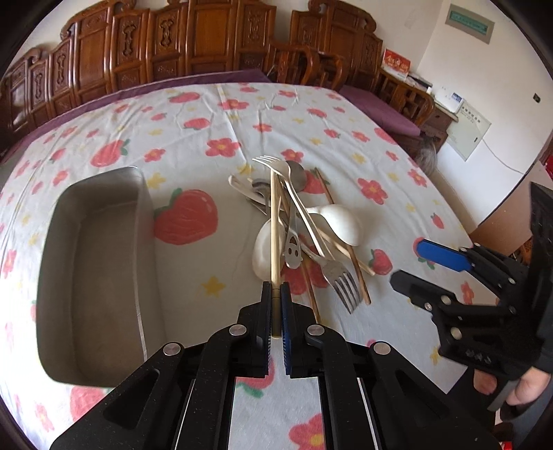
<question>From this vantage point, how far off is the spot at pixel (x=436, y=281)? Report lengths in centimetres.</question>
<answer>23.0 cm</answer>
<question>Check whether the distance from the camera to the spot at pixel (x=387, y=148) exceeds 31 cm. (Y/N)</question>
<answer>Y</answer>
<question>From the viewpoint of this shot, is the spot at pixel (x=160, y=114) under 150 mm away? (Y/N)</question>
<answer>N</answer>
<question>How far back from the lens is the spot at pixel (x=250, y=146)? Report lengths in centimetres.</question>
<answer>30.9 cm</answer>
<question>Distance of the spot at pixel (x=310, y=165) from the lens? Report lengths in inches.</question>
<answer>12.1 in</answer>
